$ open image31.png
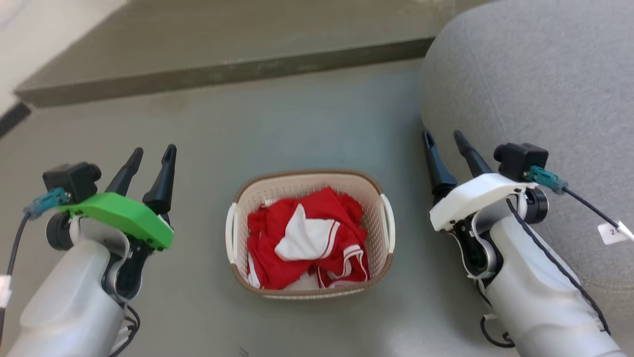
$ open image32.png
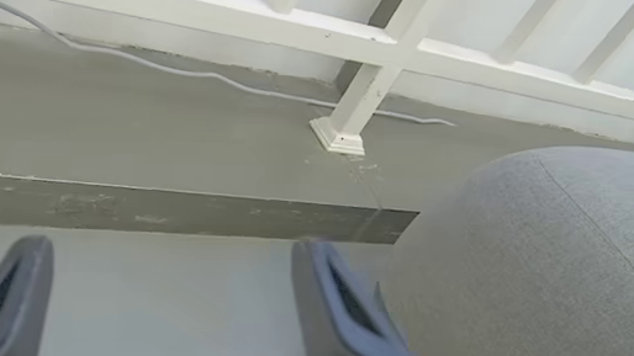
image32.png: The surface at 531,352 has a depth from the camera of 21.4 inches.
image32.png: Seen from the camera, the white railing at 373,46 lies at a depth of 33.5 inches.
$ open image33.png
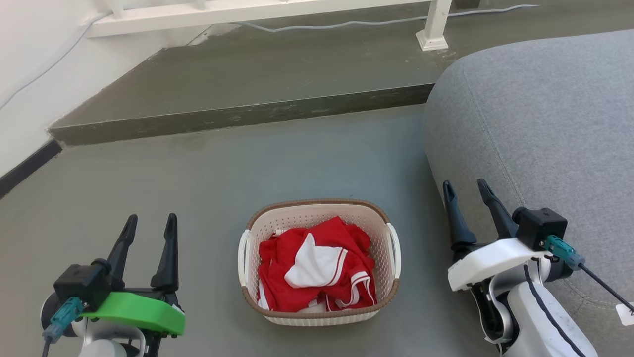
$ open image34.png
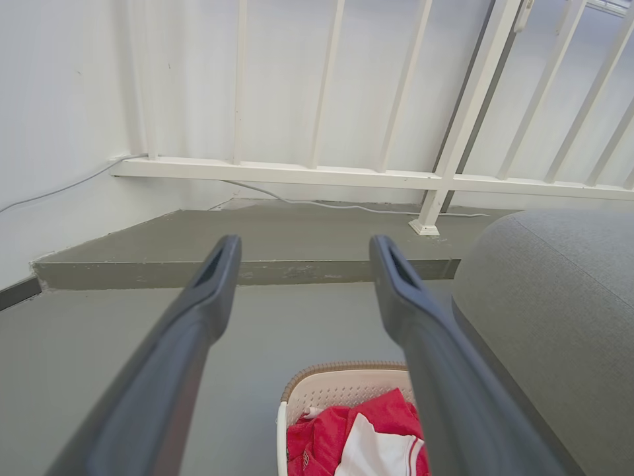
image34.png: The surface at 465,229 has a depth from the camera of 41.9 inches.
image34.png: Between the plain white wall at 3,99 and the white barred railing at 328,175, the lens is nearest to the plain white wall.
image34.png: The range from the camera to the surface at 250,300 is 29.0 inches.
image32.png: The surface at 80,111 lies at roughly 28.7 inches from the camera.
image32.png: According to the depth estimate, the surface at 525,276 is 22.1 inches from the camera.
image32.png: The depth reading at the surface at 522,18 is 38.8 inches.
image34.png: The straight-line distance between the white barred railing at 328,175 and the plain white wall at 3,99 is 25.2 inches.
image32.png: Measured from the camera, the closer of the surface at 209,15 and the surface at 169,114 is the surface at 209,15.
